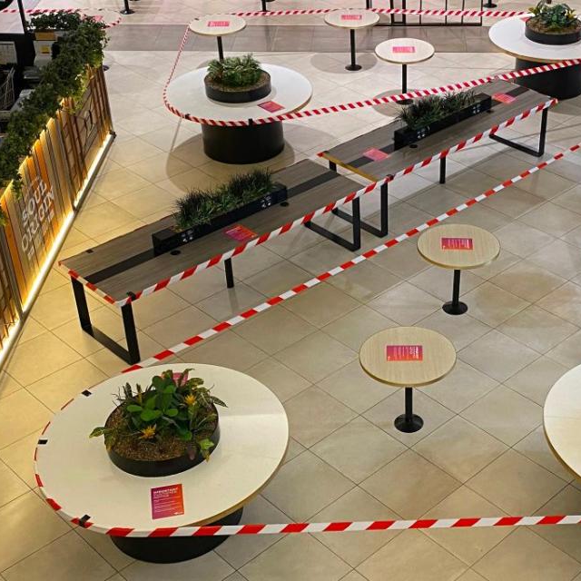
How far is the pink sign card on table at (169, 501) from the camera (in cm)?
573.4
